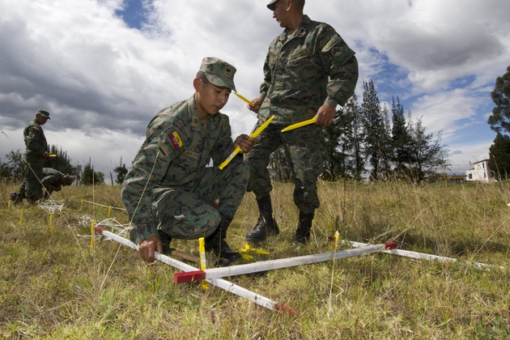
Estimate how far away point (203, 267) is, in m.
2.52
